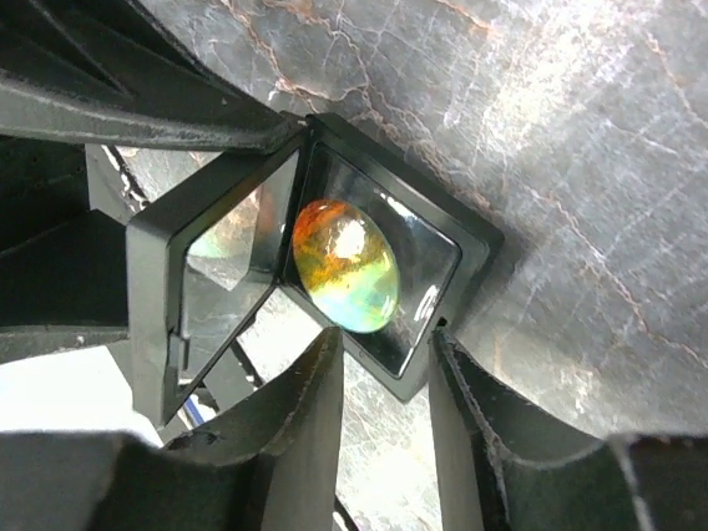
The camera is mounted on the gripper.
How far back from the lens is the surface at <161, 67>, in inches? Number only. 5.7
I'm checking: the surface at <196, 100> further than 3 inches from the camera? yes
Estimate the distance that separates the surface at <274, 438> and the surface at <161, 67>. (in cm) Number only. 10.9
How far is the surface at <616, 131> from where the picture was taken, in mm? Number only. 121
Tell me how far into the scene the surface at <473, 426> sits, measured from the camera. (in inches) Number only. 3.1
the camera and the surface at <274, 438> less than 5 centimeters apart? no
